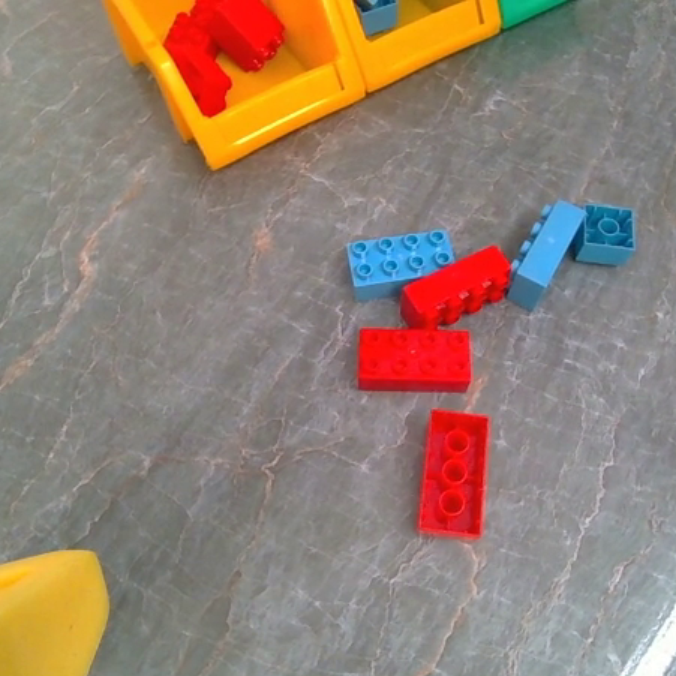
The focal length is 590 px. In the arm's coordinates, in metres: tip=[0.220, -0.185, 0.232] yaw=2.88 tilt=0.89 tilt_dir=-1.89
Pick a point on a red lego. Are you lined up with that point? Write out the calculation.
Red lego: at (457, 291)
Going straight down, the gripper lands at: (372, 619)
Offset right in the image ≈ 0.047 m
Offset up in the image ≈ 0.173 m
Image right, in the arm's axes = (cos(yaw), sin(yaw)) = (cos(2.88), sin(2.88)) = (-0.966, 0.259)
Image up, in the arm's axes = (-sin(yaw), cos(yaw)) = (-0.259, -0.966)
Move = offset right * image right + offset up * image up = 0.047 * (-0.966, 0.259) + 0.173 * (-0.259, -0.966) = (-0.090, -0.155) m
Goal = tip + move = (0.220, -0.185) + (-0.090, -0.155) = (0.130, -0.340) m
Distance to move = sqrt((-0.090)^2 + (-0.155)^2) = 0.179 m
Lined up (within 0.02 m)? 0.179 >= 0.02, so no
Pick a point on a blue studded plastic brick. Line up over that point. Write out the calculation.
Blue studded plastic brick: at (387, 263)
Going straight down, the gripper lands at: (372, 619)
Offset right in the image ≈ 0.007 m
Offset up in the image ≈ 0.198 m
Image right, in the arm's axes = (cos(yaw), sin(yaw)) = (cos(2.88), sin(2.88)) = (-0.966, 0.259)
Image up, in the arm's axes = (-sin(yaw), cos(yaw)) = (-0.259, -0.966)
Move = offset right * image right + offset up * image up = 0.007 * (-0.966, 0.259) + 0.198 * (-0.259, -0.966) = (-0.058, -0.189) m
Goal = tip + move = (0.220, -0.185) + (-0.058, -0.189) = (0.162, -0.374) m
Distance to move = sqrt((-0.058)^2 + (-0.189)^2) = 0.198 m
Lined up to begin with (within 0.02 m)? 0.198 >= 0.02, so no
